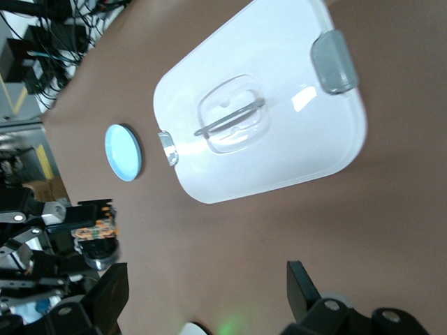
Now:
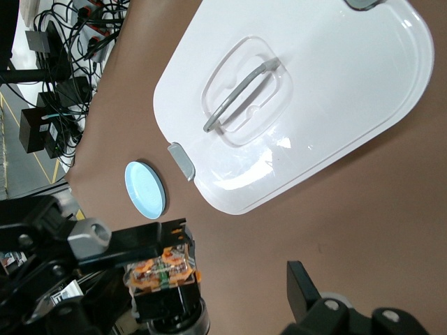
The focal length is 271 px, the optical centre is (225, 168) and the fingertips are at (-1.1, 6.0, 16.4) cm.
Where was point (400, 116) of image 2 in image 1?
[335, 171]
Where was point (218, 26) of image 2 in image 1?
[224, 55]
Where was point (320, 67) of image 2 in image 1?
[292, 119]
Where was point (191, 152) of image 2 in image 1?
[178, 144]
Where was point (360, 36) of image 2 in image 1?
[323, 109]
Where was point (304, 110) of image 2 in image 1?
[273, 144]
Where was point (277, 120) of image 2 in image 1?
[253, 144]
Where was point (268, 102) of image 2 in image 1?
[249, 128]
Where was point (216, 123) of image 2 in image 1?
[205, 130]
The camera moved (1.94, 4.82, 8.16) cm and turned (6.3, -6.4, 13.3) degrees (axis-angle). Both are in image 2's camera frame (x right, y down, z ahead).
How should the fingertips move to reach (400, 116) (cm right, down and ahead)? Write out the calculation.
Match in image 1: (335, 171)
Lens distortion: small
Corrected for the turn = (335, 171) rotated by (-6.3, 6.4, -13.3) degrees = (373, 171)
Disparity in y = 171 - 116 = 55 px
Pixels from centre = 171 - 168 = 3 px
Depth = (focal length · move down - pixels from centre · move ahead) / disparity = (271 · 4.82 - 3 · 8.16) / 55 = (1306.22 - 24.48) / 55 = 1281.74 / 55 = 23.3 cm
Right of the camera ≈ 15.3 cm
Down from the camera ≈ -4.6 cm
From the fingertips = (right, down, depth) - fingertips = (15.3, -4.6, 23.3) - (-1.1, 6.0, 16.4) = (16.4, -10.6, 6.9) cm
Between the fingers? no
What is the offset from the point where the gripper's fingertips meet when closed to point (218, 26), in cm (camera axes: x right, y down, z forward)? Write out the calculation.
Match in image 1: (224, 55)
Lens distortion: small
Corrected for the turn = (224, 55) rotated by (-6.3, 6.4, -13.3) degrees = (232, 88)
Disparity in y = 88 - 26 = 62 px
Pixels from centre = 88 - 168 = -80 px
Depth = (focal length · move down - pixels from centre · move ahead) / disparity = (271 · 4.82 - (-80) · 8.16) / 62 = (1306.22 - (-652.8)) / 62 = 1959.02 / 62 = 31.6 cm
Right of the camera ≈ -0.8 cm
Down from the camera ≈ -16.8 cm
From the fingertips = (right, down, depth) - fingertips = (-0.8, -16.8, 31.6) - (-1.1, 6.0, 16.4) = (0.3, -22.8, 15.2) cm
Between the fingers? no
